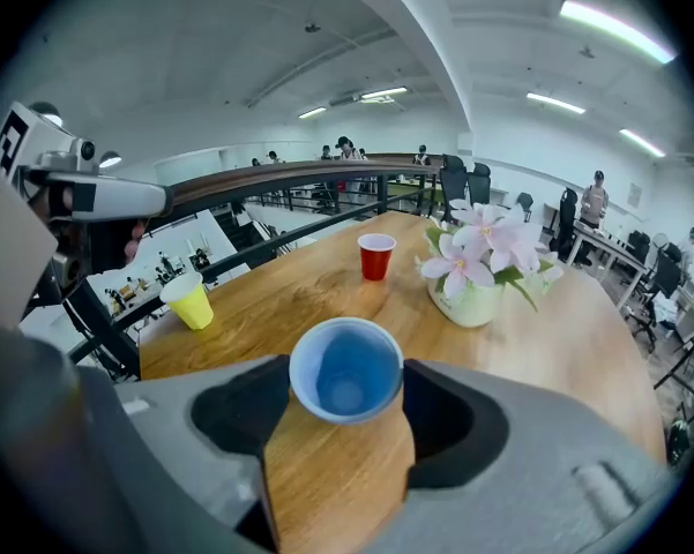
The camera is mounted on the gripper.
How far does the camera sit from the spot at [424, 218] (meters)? ~0.753 meters
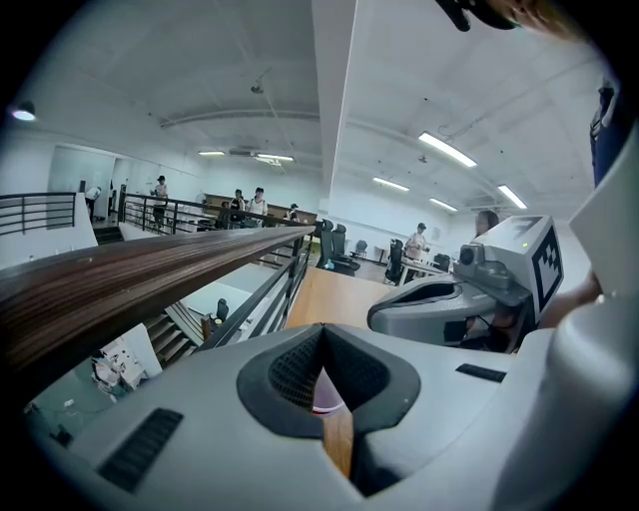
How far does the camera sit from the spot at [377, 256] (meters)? ~5.625 meters
